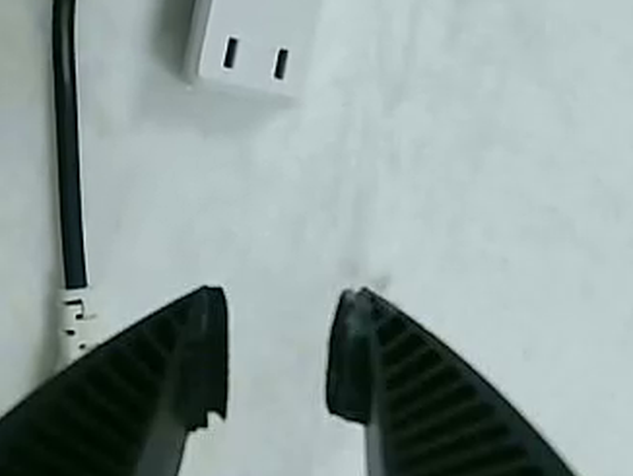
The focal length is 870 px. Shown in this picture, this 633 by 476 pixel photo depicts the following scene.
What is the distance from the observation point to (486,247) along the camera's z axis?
237 mm

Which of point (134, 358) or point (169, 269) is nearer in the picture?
point (134, 358)

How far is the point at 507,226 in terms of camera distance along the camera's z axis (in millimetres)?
237

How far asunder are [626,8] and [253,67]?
106 mm

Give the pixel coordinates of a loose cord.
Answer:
(70, 90)

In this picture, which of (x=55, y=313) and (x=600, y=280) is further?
(x=600, y=280)

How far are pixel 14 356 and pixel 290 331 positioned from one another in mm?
70

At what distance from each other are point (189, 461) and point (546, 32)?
146 millimetres

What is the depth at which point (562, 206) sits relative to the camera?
23.9 cm

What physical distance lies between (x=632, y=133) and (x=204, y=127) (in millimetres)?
115

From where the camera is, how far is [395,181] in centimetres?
23.0

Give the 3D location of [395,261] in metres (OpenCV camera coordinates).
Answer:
(0.021, 0.006, 0.233)

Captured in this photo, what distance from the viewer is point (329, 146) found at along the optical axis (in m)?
0.23

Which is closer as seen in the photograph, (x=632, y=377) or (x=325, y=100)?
(x=325, y=100)

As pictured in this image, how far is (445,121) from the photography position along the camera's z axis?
0.23 meters

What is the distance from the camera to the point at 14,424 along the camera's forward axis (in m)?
0.10

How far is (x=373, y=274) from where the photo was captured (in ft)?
0.76

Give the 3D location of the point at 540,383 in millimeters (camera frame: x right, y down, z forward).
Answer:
(62, 40, 246)
